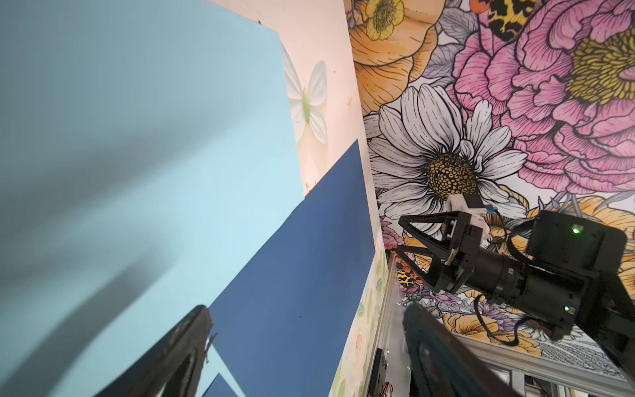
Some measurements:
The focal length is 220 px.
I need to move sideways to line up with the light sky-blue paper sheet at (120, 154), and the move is 8.0 centimeters left.
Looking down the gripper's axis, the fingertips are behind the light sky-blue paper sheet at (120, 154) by 2.7 centimeters.
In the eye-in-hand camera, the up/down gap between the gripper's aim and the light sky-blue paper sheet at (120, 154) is 5.9 centimeters up.
